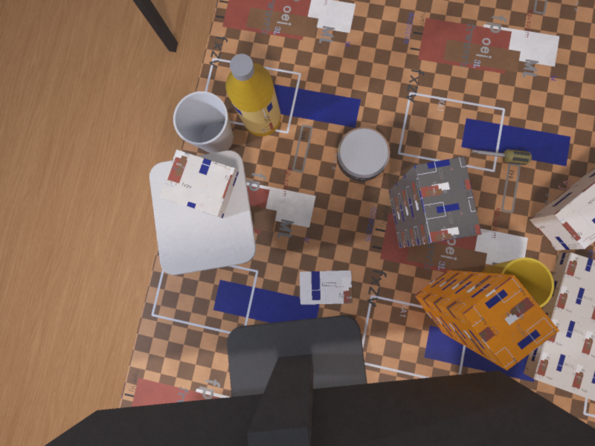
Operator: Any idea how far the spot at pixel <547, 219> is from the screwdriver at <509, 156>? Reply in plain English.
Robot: Somewhere around 115mm.
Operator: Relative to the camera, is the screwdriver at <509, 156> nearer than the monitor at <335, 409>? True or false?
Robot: false
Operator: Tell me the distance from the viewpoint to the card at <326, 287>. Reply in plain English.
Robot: The depth is 628mm.
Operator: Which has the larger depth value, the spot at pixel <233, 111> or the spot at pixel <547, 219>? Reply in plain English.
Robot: The spot at pixel <233, 111>, I'd say.
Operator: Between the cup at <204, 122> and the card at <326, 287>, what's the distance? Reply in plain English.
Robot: Looks like 350mm.
